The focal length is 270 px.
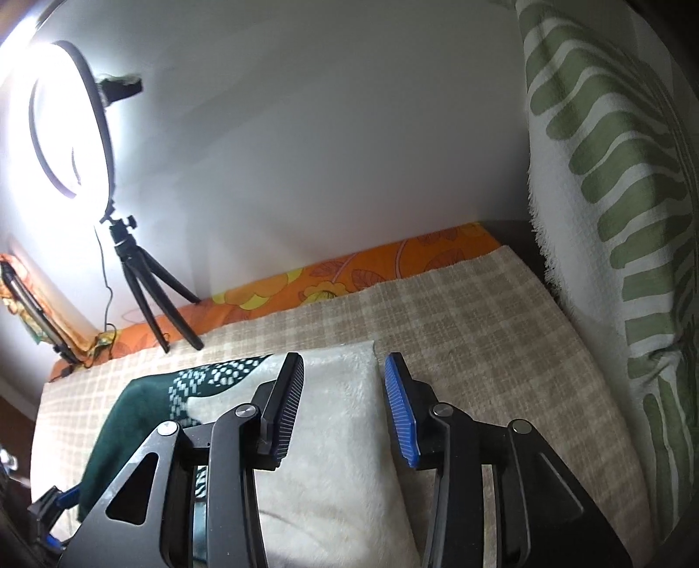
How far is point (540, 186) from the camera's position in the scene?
26.7 cm

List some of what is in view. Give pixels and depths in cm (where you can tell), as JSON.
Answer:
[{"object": "orange floral sheet", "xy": [349, 280], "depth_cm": 35.8}, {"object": "green-leaf cushion", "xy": [611, 197]}, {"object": "garment", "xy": [340, 459], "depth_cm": 15.7}]

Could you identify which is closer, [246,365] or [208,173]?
[246,365]

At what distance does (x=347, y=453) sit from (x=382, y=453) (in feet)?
0.078

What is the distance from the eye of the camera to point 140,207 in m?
0.263

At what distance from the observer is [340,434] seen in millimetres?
168

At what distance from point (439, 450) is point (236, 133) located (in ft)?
1.036

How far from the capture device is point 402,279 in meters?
0.329

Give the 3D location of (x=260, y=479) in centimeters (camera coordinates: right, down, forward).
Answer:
(-6.0, 13.3, 14.9)

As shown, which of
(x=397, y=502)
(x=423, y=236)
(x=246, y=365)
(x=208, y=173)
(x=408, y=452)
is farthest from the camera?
(x=423, y=236)

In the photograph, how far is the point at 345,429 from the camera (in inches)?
6.72

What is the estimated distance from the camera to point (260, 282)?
0.392m

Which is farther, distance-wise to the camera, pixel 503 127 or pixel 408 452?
pixel 503 127

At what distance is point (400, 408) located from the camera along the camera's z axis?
8.6 centimetres

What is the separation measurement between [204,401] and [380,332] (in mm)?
187

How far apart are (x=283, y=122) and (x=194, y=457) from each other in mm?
298

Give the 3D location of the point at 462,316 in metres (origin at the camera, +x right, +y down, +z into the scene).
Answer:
(0.128, 0.028, 0.272)

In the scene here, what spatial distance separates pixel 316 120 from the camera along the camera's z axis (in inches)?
9.92
